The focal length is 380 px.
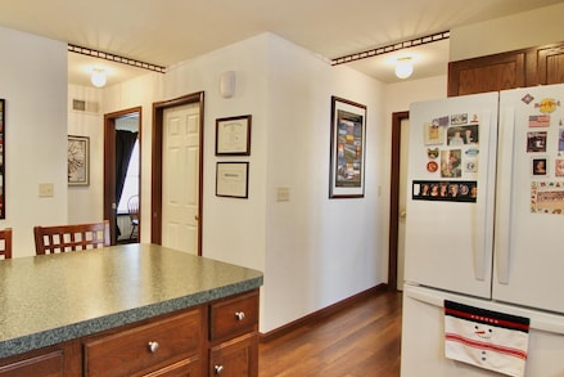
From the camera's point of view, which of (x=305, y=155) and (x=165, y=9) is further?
(x=305, y=155)

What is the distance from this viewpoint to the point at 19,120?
2684 millimetres

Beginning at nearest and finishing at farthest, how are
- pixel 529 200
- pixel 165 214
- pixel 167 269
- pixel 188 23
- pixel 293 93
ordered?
pixel 167 269 → pixel 529 200 → pixel 188 23 → pixel 293 93 → pixel 165 214

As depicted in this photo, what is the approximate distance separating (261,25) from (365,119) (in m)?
1.85

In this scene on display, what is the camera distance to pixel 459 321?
2.26m

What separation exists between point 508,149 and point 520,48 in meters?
0.96

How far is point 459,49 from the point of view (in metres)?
2.84

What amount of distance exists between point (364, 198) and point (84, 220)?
3.47m

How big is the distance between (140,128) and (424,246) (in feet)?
9.97

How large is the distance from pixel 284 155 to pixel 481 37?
5.20 ft

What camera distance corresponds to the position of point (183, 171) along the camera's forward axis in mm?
3671

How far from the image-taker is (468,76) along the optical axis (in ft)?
8.77

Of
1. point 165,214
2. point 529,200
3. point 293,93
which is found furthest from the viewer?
point 165,214

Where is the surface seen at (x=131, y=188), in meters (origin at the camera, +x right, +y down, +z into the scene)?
(-2.52, 0.00, 6.05)

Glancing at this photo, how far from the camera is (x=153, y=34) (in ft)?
9.18

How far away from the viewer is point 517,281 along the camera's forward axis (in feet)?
6.97

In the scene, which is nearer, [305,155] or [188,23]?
[188,23]

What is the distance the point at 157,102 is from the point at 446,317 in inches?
123

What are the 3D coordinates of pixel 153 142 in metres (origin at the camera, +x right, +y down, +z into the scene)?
(-1.35, -0.48, 3.79)

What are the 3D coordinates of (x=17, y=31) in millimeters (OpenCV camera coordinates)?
(-2032, -1205, 2615)

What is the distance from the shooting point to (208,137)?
330cm

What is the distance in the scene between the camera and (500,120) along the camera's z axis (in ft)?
7.04
